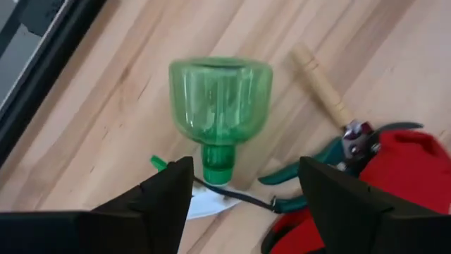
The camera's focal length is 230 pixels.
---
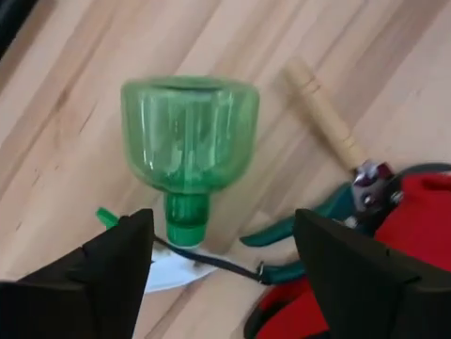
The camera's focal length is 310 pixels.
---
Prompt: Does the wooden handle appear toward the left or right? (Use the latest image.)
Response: Right

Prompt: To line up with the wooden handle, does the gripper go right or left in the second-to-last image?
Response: Right

